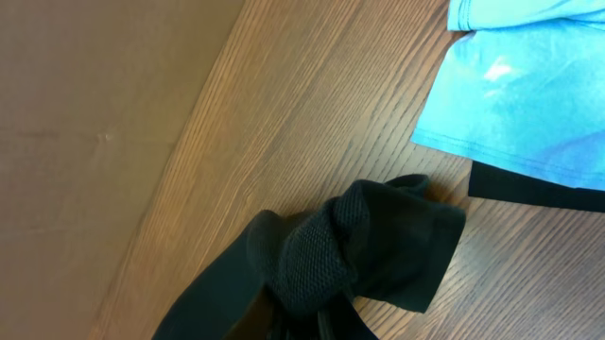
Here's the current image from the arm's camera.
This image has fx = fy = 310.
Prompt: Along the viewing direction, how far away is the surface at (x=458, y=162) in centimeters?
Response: 31.0 cm

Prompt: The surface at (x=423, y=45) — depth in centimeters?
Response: 32.6 cm

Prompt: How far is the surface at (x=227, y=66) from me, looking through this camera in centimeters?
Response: 45.9 cm

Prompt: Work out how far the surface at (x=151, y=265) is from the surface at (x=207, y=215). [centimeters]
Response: 17.1 cm

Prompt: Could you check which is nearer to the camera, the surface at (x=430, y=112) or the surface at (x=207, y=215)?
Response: The surface at (x=430, y=112)

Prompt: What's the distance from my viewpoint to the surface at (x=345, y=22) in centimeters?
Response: 36.9 cm

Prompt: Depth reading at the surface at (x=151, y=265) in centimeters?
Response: 54.7 cm

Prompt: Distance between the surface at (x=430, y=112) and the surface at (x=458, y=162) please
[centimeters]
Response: 5.9 cm

